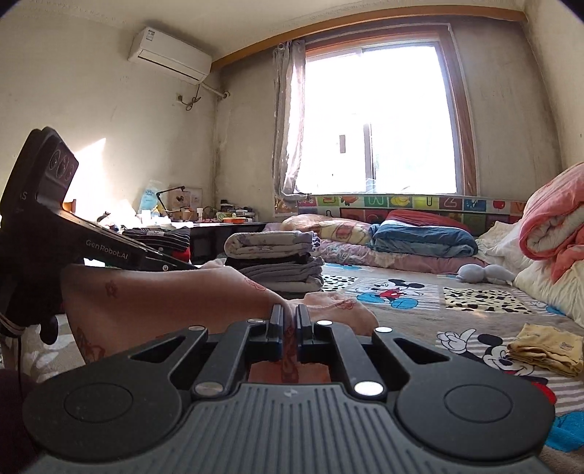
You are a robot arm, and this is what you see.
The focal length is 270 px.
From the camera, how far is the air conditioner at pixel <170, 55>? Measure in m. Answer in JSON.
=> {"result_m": 1.72}
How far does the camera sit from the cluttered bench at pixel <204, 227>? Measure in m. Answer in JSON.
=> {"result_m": 1.74}
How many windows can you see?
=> One.
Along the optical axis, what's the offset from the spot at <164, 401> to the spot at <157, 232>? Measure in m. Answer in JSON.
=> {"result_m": 0.62}
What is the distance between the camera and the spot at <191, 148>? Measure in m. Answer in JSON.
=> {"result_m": 2.27}
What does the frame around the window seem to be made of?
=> It seems to be made of brown wood.
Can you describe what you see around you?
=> I'm in a bright room, looking across a bed covered with a cartoon-print sheet, with folded clothes and bedding on it. A pinkish garment is stretched out in front of my black gripper, and another black robot arm is on the left. Behind the bed are a tall window with a curtain and a cluttered table, with a white unit high on the wall.
